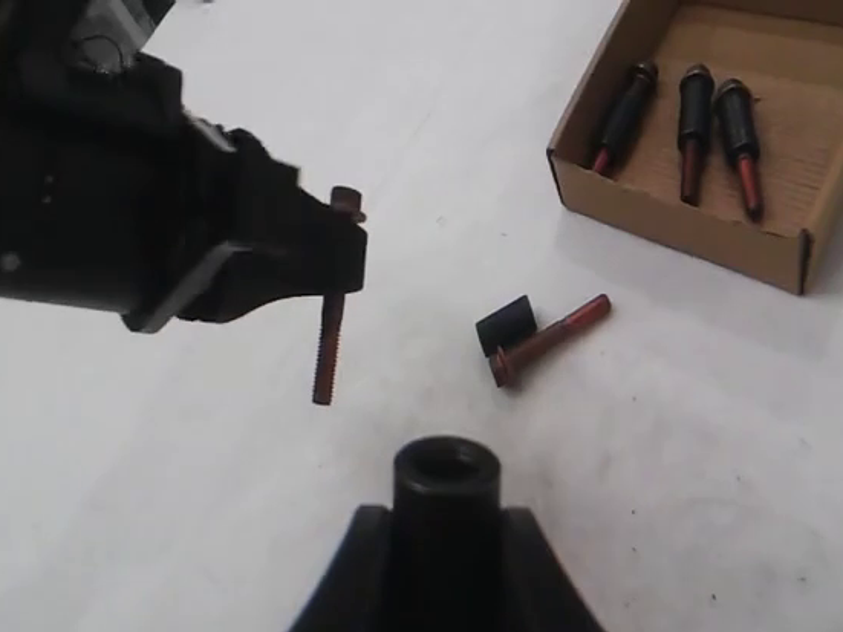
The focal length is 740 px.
Across, is the loose black sleeve bigger than 4.8 cm?
(1) No
(2) Yes
(1)
How long is the loose black sleeve in actual size?
(1) 3.1 cm
(2) 29.5 cm
(3) 13.9 cm
(4) 6.5 cm
(1)
Estimate the distance between the camera and the loose bolt.
(1) 76.1 cm
(2) 36.9 cm
(2)
